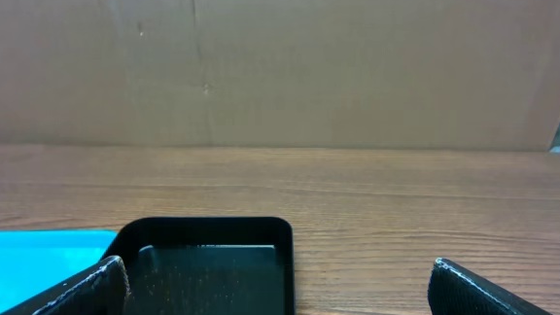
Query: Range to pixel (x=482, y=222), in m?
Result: 0.407 m
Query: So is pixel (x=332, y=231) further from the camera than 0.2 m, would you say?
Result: yes
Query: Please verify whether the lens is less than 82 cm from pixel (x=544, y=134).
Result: yes
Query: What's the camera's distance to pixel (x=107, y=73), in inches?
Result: 23.3 in
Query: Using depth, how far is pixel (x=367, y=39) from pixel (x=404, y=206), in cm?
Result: 29.0 cm
